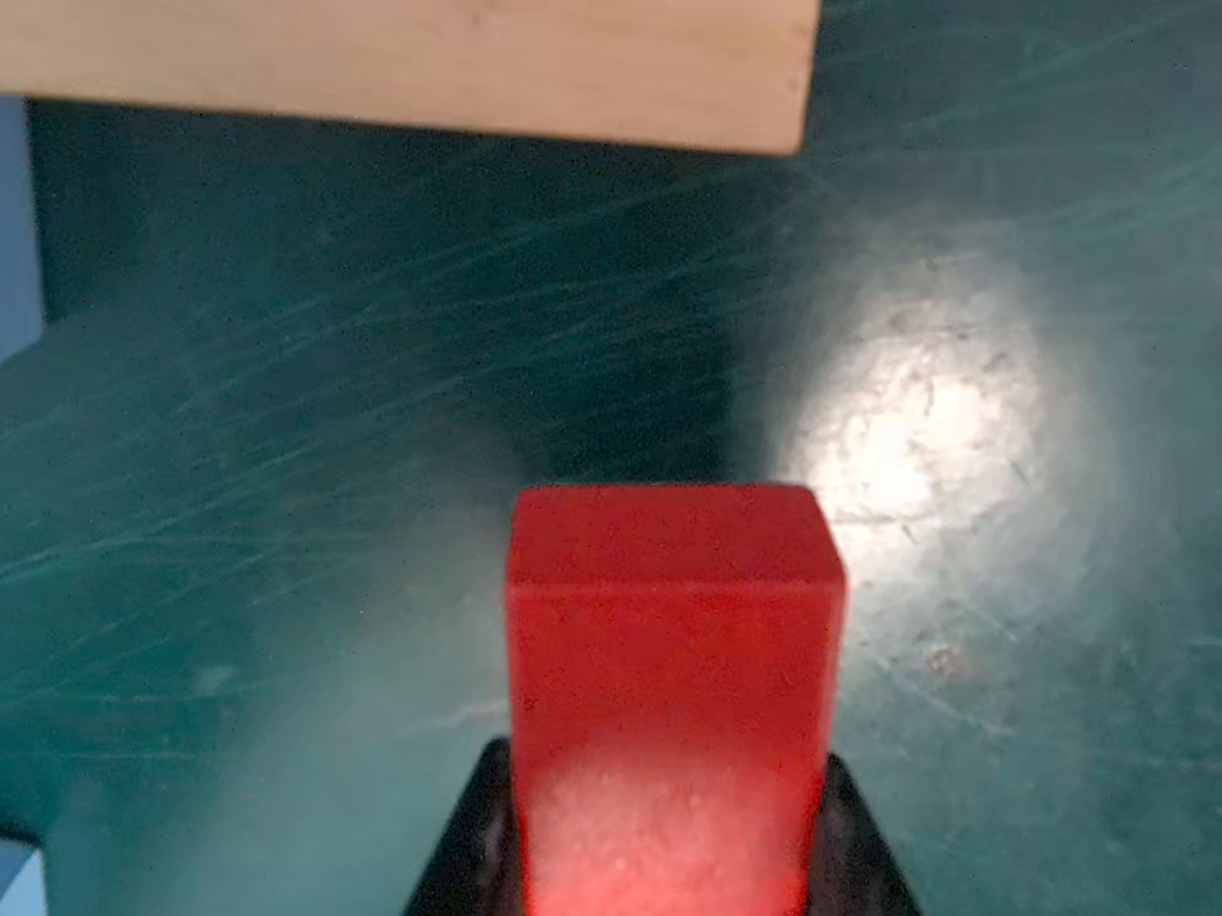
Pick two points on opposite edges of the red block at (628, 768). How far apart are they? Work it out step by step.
Physical span: about 2.9 cm
Edges: (514, 770), (822, 767)
Span in the image = sqrt((822 - 514)^2 + (770 - 767)^2) = 308 px
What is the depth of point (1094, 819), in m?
0.120
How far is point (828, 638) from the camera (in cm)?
7.2
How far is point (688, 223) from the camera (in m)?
0.090
